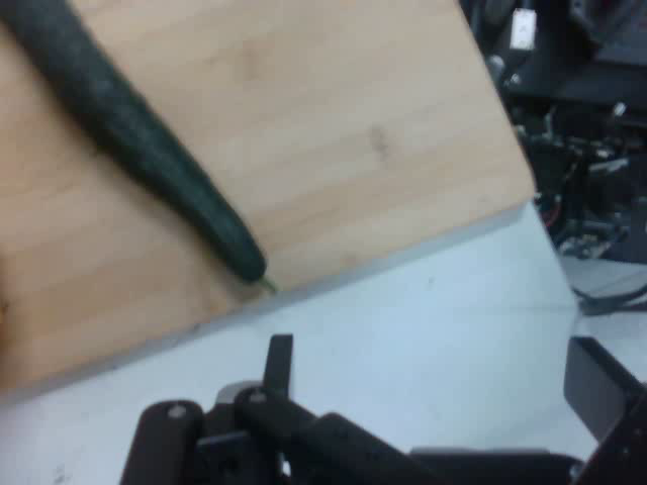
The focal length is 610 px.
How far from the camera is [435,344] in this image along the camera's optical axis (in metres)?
0.33

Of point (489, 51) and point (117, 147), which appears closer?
point (117, 147)

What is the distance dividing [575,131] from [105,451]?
0.62 metres

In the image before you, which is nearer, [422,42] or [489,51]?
[422,42]

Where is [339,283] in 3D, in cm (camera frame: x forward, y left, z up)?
(33.6, -0.8, -2.3)

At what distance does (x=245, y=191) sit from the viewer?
13.21 inches

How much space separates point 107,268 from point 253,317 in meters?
0.08

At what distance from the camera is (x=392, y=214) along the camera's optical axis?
13.19 inches

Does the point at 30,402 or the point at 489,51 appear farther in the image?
the point at 489,51

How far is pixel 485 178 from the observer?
13.26 inches

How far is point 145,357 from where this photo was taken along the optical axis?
0.33 metres

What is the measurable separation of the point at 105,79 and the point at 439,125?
6.98 inches

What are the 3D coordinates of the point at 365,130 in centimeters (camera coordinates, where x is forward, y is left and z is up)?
(33.9, -2.3, 6.2)

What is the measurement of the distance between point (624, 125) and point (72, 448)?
66.9 centimetres

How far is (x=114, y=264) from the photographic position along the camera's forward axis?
0.33 meters

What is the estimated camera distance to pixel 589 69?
0.70 m

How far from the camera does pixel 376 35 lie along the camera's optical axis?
34.5 centimetres

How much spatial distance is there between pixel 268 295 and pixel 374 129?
0.11 m

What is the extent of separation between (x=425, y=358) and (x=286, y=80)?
171mm

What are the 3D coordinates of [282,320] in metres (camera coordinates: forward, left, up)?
(0.334, 0.023, -0.043)

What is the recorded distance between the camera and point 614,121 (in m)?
0.72
